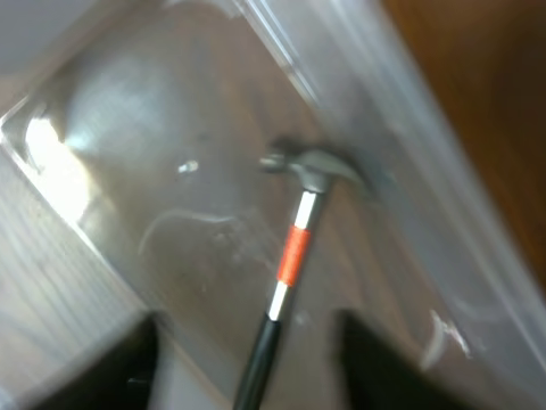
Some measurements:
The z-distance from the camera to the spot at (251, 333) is 24 cm.
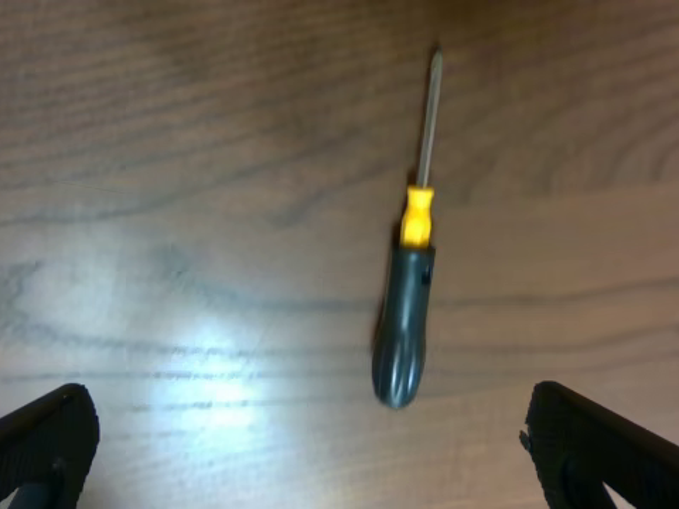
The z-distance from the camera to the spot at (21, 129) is 16 cm.
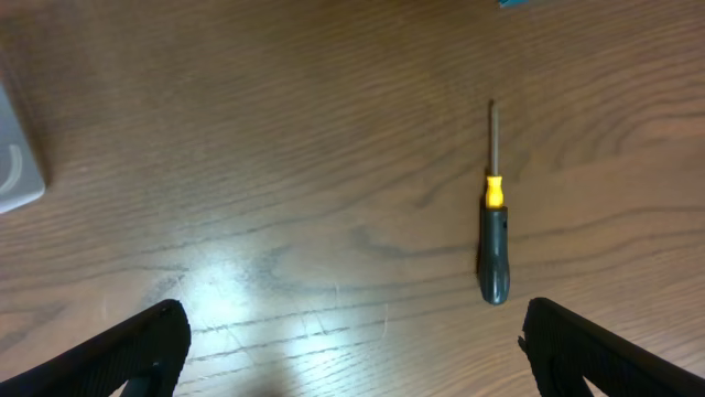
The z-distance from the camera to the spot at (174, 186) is 24 cm.
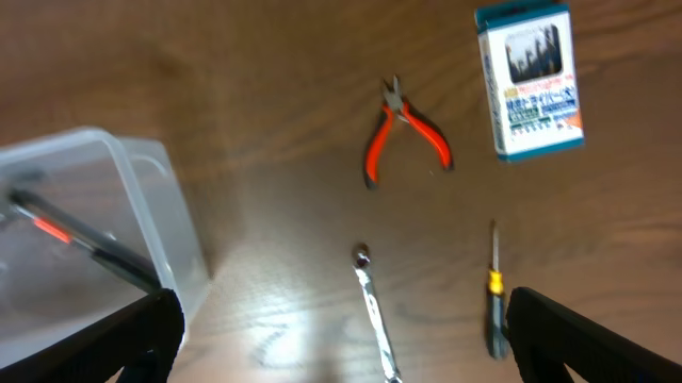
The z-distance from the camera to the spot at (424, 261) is 37 cm.
